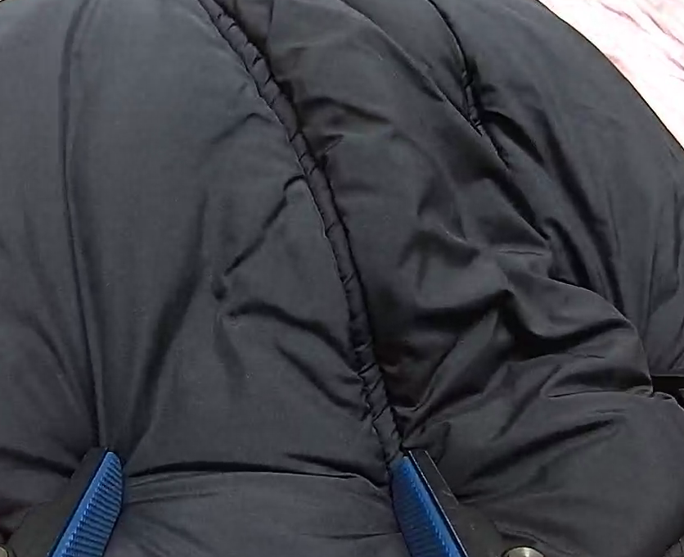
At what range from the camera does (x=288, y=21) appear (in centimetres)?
14.8

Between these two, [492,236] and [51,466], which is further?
[492,236]

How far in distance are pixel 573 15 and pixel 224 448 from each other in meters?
0.661

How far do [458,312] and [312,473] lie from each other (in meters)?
0.057

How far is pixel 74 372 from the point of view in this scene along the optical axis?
4.02 inches

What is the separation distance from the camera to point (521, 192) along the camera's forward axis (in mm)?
157

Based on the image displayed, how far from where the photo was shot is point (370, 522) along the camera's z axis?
0.098m

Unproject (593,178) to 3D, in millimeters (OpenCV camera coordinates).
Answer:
(90, -37, 162)

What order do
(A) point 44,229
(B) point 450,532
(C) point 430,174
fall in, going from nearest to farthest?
(B) point 450,532
(A) point 44,229
(C) point 430,174

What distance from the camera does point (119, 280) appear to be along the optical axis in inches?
4.33

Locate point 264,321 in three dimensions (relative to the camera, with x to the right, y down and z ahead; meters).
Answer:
(-0.018, 0.010, 0.116)

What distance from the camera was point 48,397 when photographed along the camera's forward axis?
9.7 centimetres

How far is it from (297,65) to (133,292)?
0.270 feet

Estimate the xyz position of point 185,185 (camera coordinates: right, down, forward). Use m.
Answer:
(-0.039, -0.024, 0.121)

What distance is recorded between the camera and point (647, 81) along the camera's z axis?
44.7 centimetres

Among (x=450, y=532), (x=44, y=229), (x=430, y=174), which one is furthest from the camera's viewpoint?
(x=430, y=174)

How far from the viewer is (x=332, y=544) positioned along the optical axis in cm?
9.1

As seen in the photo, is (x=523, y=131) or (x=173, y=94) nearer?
(x=173, y=94)

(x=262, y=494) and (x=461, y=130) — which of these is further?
(x=461, y=130)

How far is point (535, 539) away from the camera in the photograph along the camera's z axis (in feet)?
0.337

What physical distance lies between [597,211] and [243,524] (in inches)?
5.79

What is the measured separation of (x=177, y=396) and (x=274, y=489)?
1.19 inches

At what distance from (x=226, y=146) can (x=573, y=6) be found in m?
0.650
